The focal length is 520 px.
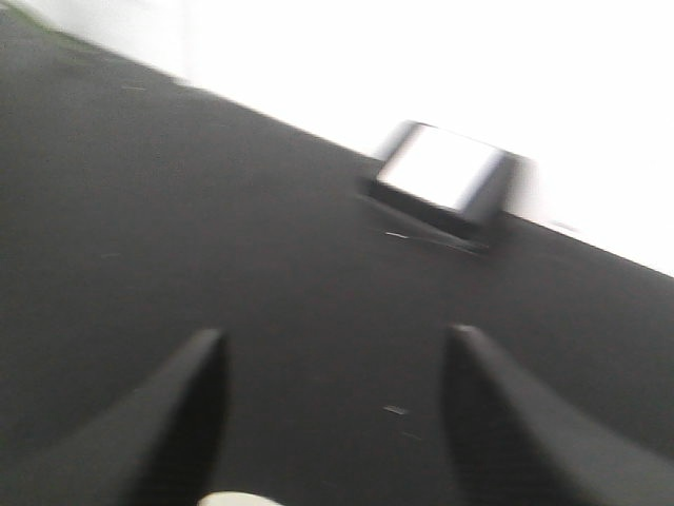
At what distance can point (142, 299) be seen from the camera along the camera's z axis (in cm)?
43.3

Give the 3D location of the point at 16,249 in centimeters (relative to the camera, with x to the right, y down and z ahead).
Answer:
(-28.9, 1.2, 47.4)

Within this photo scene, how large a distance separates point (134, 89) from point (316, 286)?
21.03 inches

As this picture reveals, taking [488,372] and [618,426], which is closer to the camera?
[488,372]

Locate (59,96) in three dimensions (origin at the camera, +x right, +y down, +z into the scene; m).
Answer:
(-0.403, -0.201, 0.762)

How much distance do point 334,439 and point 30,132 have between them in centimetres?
57.0

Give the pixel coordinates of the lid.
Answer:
(240, 500)

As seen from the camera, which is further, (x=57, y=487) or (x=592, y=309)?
(x=592, y=309)

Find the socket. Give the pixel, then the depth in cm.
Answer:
[448,175], 55.8 cm

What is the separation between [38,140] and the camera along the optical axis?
0.650m

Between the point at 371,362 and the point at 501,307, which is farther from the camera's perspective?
the point at 501,307

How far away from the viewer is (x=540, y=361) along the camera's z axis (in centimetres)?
41.1

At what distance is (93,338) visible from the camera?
39.5cm

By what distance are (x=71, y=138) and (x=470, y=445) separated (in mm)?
704

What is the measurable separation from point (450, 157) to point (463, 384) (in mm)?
473

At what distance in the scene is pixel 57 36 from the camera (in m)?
0.965

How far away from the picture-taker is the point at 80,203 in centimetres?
54.3

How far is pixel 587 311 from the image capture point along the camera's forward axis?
0.463 meters

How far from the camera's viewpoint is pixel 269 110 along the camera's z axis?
77.3 cm
